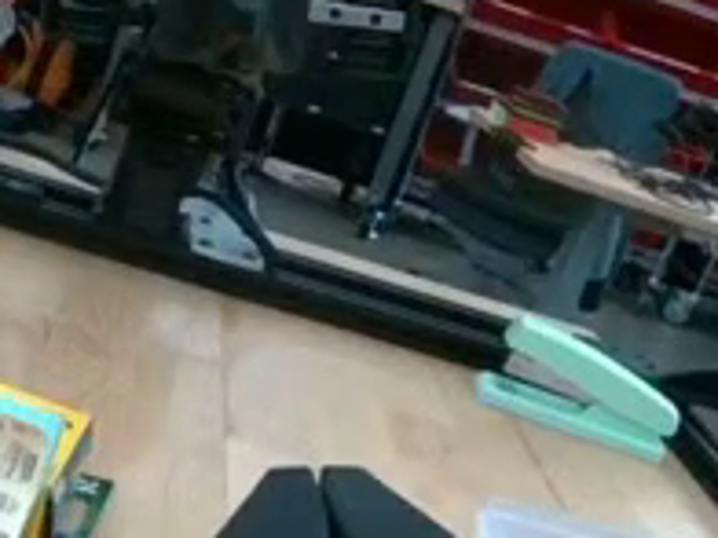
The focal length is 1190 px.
Question: Which is more close to camera, point (404,232) or point (243,225)? Answer in a sentence.
Answer: The closer one is point (243,225).

Question: Work out how far point (184,477) is from the camera's viewpoint. Tell me briefly.
Answer: Somewhere near 20 inches.

Question: I want to know how far point (565,140) is from the camera. Tell me briefly.
Answer: Around 119 inches.

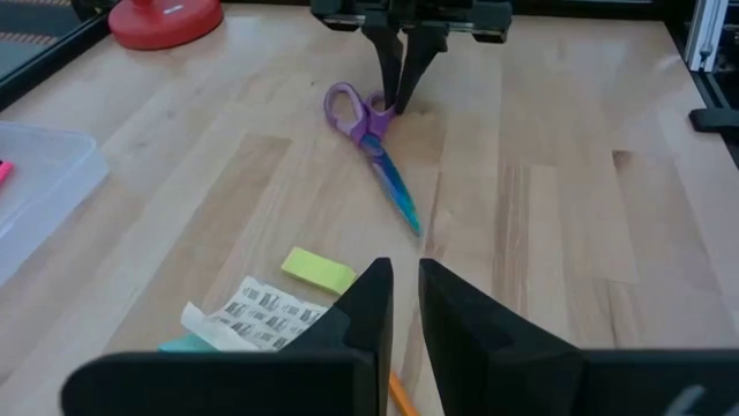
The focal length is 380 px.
Question: Which is more close to camera, point (469,105) or point (579,221)? Answer in a sentence.
Answer: The closer one is point (579,221).

Question: Work out how far point (6,192) is from the camera's viewpoint. Tell me briefly.
Answer: Somewhere near 13 inches.

Question: I want to know how far point (131,62) is from the camera. Tell me briefly.
Answer: Around 18 inches.

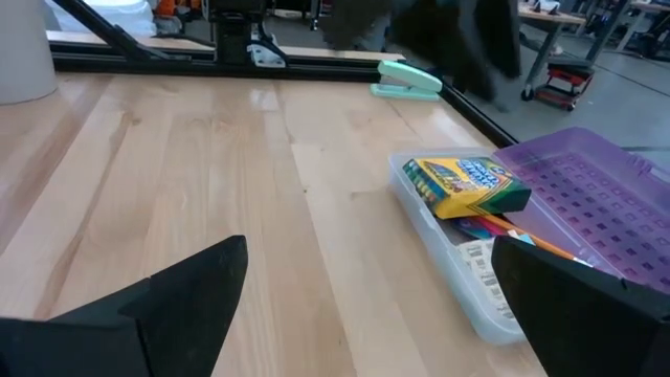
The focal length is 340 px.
Question: Which is more close to camera, point (235,181) or point (640,67)? Answer in a sentence.
Answer: The closer one is point (235,181).

Question: Work out how far point (321,334) is from the camera's viewpoint. Tell me briefly.
Answer: Somewhere near 9 inches.

Question: I want to know how far point (625,30) is from the camera. Tell me briefly.
Answer: Around 195 inches.

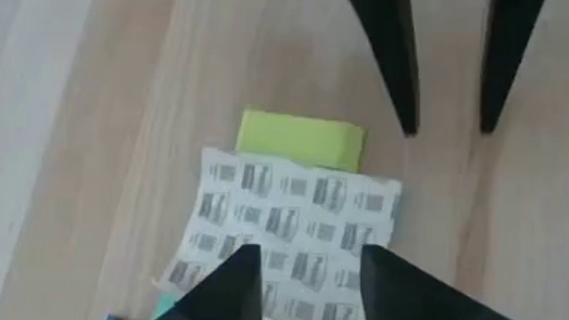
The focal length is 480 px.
Question: Which is more close to camera, point (323,130) or point (508,310)? Answer in a sentence.
Answer: The closer one is point (508,310).

Question: Work out how far point (66,310) is from the camera's viewpoint. Tell me briefly.
Answer: Somewhere near 8 inches.

Question: I want to know how far point (37,162) is from the camera. Tell me briefly.
Answer: Around 9 inches.

